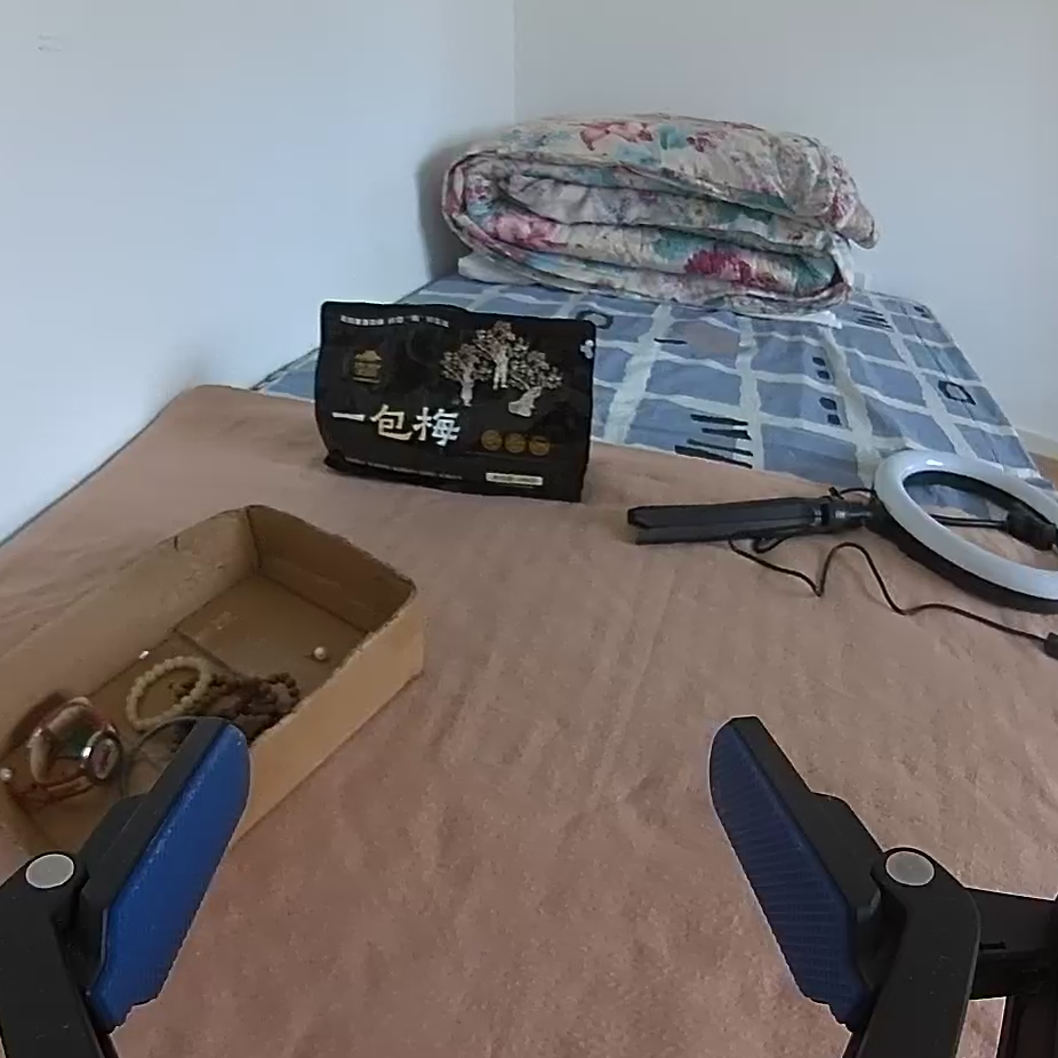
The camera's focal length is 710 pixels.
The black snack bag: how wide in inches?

5.8

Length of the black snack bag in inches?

9.2

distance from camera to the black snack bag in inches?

22.3

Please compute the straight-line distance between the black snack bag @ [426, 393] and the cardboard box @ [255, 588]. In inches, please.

8.3

